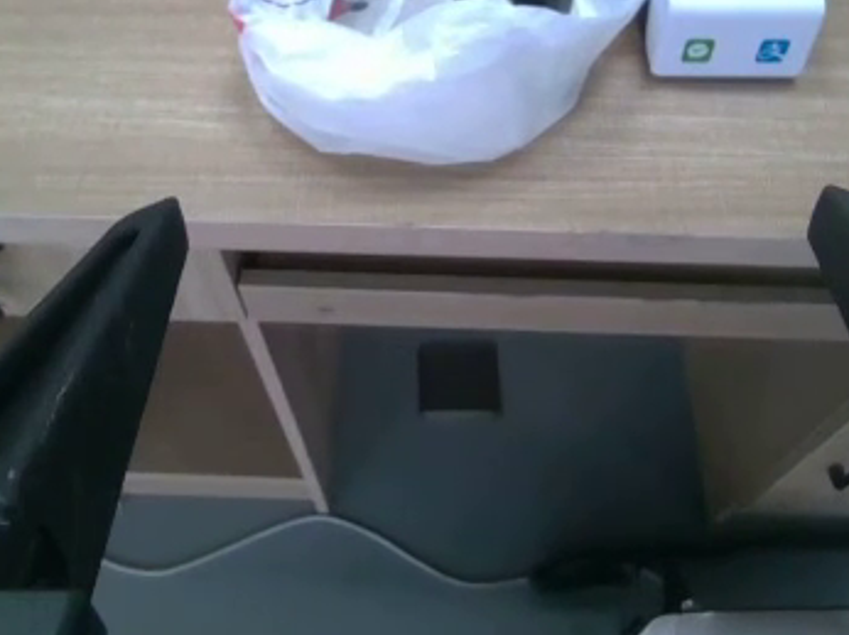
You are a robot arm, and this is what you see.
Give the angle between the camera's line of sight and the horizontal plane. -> ~61 degrees.
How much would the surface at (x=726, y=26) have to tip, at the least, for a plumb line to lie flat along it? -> ~11 degrees.
